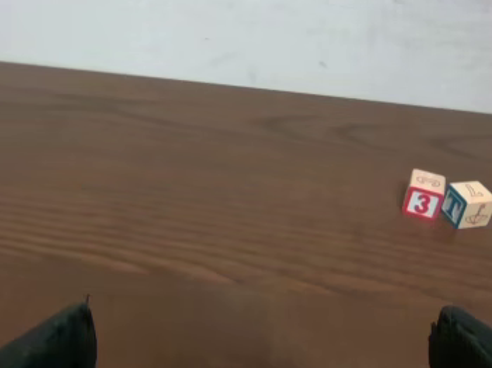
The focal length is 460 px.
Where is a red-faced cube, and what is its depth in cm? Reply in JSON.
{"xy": [425, 194], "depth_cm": 38.6}
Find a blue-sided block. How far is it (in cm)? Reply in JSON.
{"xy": [453, 204], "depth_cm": 38.7}
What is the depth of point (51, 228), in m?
0.35
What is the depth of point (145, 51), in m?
0.58
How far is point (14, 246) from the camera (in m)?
0.33
